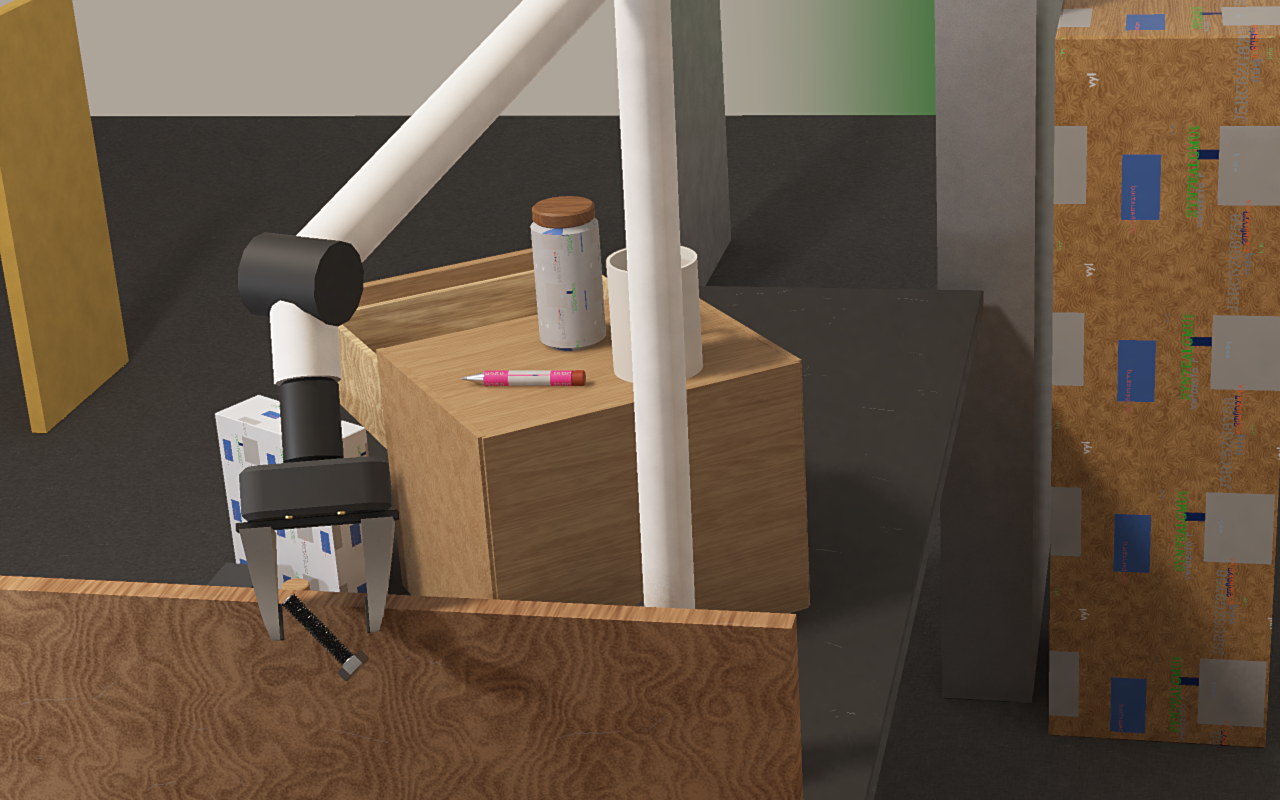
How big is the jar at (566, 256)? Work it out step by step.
Real span ≈ 15.2 cm
Opposite edges: (562, 196), (573, 350)
Span in the image = sqrt((573 - 562)^2 + (350 - 196)^2) = 154 px
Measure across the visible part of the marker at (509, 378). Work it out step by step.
Real span ≈ 12.1 cm
Opposite edges: (461, 378), (585, 378)
Span in the image = 585 - 461 = 124 px
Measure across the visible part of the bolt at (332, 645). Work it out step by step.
Real span ≈ 6.8 cm
Opposite edges: (286, 599), (358, 671)
Span in the image = sqrt((358 - 286)^2 + (671 - 599)^2) = 102 px
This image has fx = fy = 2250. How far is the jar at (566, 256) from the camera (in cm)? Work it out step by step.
Depth = focal length * real span / span in the image = 2250 * 15.2 / 154 = 222.1 cm
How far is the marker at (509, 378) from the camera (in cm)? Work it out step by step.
Depth = focal length * real span / span in the image = 2250 * 12.1 / 124 = 219.6 cm
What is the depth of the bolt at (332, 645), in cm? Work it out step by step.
Depth = focal length * real span / span in the image = 2250 * 6.8 / 102 = 150.0 cm
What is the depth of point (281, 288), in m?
1.49
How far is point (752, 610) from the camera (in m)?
2.24
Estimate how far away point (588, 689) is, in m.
1.48
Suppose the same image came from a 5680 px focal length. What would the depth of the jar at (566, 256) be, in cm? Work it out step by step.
Depth = focal length * real span / span in the image = 5680 * 15.2 / 154 = 560.6 cm
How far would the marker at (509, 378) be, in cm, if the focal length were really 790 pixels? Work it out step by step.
Depth = focal length * real span / span in the image = 790 * 12.1 / 124 = 77.1 cm
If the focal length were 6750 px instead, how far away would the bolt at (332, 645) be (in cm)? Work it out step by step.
Depth = focal length * real span / span in the image = 6750 * 6.8 / 102 = 450.0 cm
